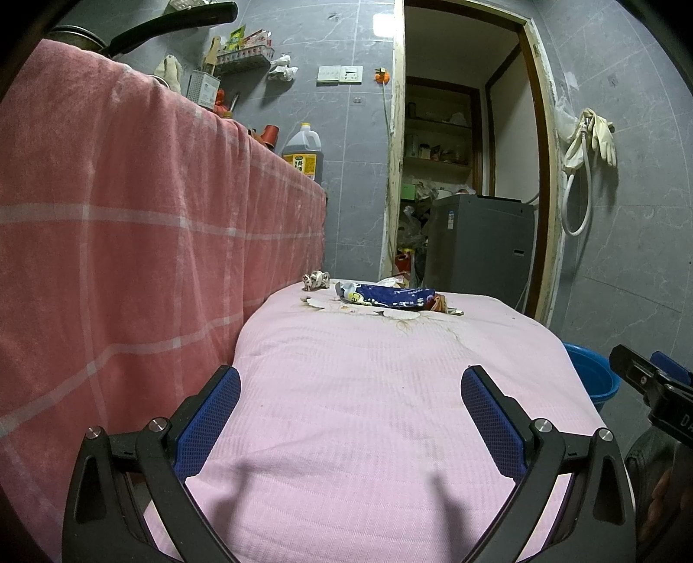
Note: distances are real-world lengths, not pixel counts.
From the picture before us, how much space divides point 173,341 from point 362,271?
78.7cm

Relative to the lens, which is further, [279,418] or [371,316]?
[371,316]

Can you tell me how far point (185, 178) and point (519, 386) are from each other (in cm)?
35.8

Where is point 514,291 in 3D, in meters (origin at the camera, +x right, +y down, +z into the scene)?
(0.923, -0.002, 1.271)

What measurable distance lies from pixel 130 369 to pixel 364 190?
2.850ft

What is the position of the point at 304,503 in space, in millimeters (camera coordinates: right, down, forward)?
(-22, 108, 103)

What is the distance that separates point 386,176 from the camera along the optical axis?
2.834ft

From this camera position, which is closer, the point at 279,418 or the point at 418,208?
the point at 279,418

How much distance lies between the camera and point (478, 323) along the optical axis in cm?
34.4

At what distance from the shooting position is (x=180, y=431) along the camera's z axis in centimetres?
6.3

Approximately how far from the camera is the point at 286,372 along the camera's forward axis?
226 millimetres

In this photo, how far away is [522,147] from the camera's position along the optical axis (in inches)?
49.64

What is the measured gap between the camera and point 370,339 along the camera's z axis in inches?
11.43

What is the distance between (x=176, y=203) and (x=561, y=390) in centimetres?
39.8

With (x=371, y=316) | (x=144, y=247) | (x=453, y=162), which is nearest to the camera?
(x=144, y=247)

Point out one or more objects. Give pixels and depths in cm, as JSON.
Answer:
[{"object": "pink-covered table", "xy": [368, 390], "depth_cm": 20.6}, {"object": "crumpled blue snack wrapper", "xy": [386, 297], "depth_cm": 40.2}, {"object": "red-orange scrap", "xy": [440, 303], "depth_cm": 39.0}, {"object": "small crumpled wad", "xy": [315, 279], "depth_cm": 47.8}, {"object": "red checked cloth", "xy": [130, 243], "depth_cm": 14.5}]

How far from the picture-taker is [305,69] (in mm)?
775

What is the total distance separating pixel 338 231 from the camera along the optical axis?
920 millimetres
